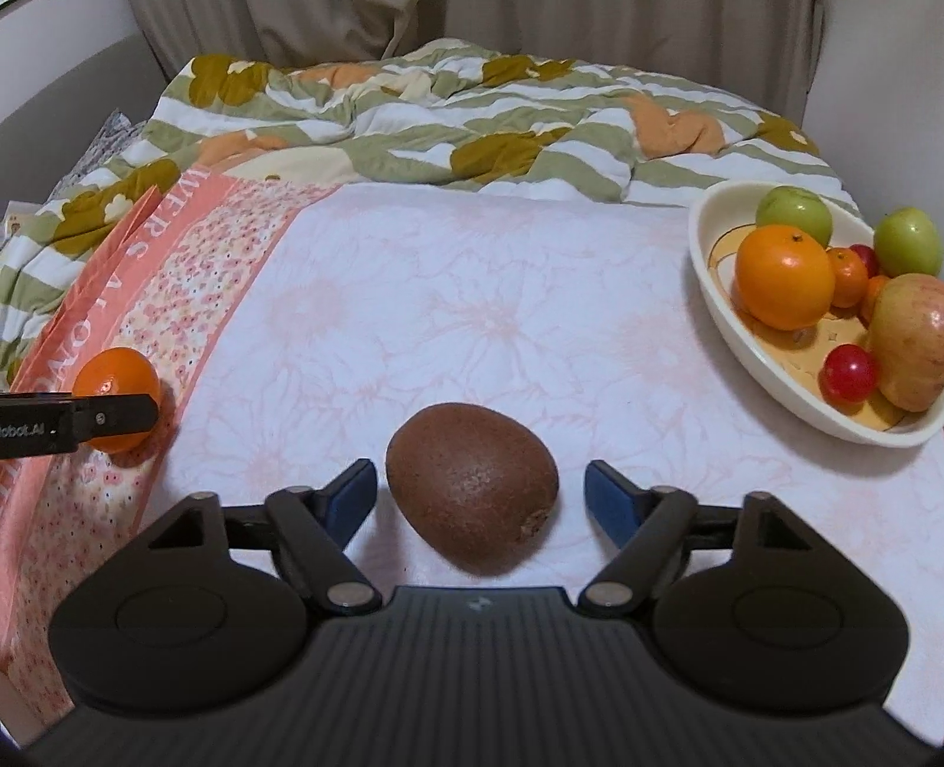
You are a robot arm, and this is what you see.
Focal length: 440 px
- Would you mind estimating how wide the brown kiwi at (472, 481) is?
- Roughly 5.5 centimeters.
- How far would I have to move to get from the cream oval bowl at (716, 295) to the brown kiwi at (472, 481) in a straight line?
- Roughly 14.0 centimeters.
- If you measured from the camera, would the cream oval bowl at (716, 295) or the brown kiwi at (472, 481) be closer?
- The brown kiwi.
